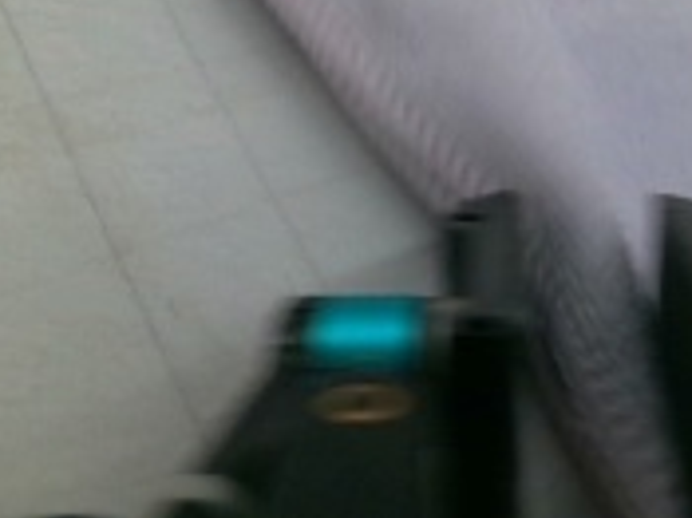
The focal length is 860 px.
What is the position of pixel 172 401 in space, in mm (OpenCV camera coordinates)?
(-19, 16, 102)

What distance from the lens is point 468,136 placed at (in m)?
0.10

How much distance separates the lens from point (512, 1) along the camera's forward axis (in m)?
0.13

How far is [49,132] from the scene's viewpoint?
11.7 centimetres

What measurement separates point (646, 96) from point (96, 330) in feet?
0.27

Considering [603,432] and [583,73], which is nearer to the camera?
[603,432]

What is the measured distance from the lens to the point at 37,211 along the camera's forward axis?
11.1cm

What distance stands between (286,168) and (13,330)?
3.8cm

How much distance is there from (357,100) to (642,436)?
0.06 m

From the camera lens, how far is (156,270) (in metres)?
0.11

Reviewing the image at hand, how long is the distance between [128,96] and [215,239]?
0.080 feet

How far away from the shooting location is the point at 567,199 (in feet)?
0.33

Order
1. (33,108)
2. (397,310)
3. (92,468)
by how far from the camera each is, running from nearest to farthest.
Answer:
(397,310) → (92,468) → (33,108)

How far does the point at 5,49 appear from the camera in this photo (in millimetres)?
122

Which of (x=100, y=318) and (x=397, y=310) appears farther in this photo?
(x=100, y=318)

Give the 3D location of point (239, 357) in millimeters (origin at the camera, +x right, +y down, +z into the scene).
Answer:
(-12, 12, 106)

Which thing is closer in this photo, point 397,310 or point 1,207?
point 397,310

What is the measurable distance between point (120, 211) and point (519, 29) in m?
0.06

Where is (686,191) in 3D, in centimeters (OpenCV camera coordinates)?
(4.8, -0.9, 11.5)

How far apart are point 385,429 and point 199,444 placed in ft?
0.14

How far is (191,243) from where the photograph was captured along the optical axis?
0.11 metres

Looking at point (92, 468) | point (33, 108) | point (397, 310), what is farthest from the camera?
point (33, 108)

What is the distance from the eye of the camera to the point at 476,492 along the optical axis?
7.6 centimetres
